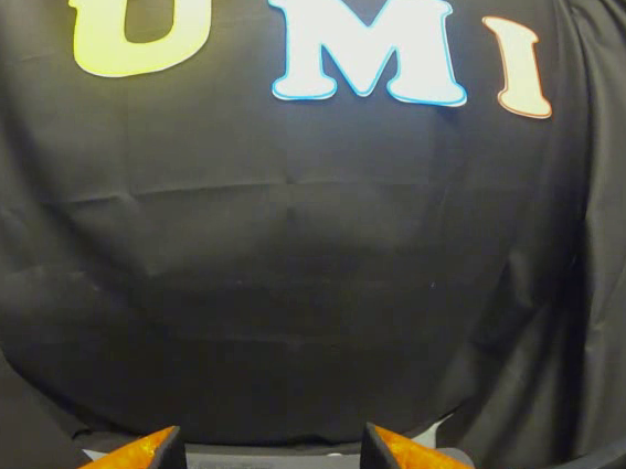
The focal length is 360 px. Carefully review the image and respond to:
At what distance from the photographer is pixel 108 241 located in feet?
1.986

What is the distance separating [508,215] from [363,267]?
0.349 m

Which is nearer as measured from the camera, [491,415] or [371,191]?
[371,191]

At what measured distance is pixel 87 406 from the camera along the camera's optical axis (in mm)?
685

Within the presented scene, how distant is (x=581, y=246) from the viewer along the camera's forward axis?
0.687 meters

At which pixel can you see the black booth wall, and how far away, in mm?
[269,270], 650 mm

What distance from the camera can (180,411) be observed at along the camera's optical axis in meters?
0.724

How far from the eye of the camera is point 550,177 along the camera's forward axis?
69.5 centimetres

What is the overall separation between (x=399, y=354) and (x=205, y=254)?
48.0cm

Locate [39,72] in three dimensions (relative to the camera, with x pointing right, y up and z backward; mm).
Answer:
(-495, 397, -473)

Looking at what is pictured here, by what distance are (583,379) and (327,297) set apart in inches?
26.22

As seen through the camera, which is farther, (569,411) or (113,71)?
(569,411)

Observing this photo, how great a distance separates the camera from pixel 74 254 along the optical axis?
0.602 metres

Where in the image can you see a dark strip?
(590, 458)

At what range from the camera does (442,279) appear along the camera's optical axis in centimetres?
70.3

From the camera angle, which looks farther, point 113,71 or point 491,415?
point 491,415

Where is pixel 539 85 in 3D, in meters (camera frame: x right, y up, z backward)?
(0.501, 0.407, -0.617)

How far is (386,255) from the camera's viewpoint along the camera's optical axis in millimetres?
663

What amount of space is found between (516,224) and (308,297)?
19.22 inches
